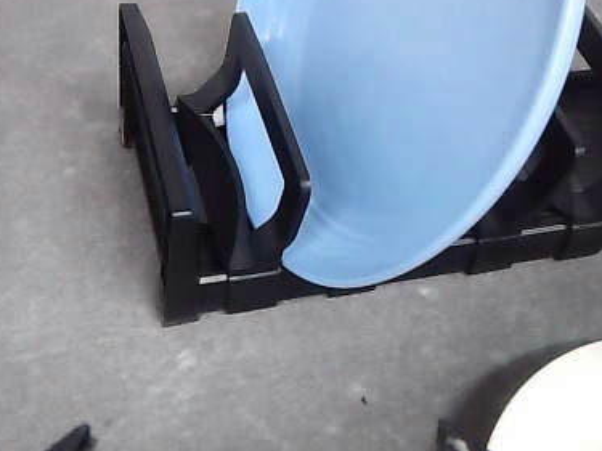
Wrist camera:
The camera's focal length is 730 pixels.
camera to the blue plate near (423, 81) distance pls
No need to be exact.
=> 0.30 metres from the camera.
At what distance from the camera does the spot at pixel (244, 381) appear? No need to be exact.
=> It's roughly 0.31 metres from the lens.
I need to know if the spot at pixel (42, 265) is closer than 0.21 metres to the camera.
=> No
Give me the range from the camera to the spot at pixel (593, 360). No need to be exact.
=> Approximately 0.33 metres.
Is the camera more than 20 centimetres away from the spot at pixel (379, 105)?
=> Yes
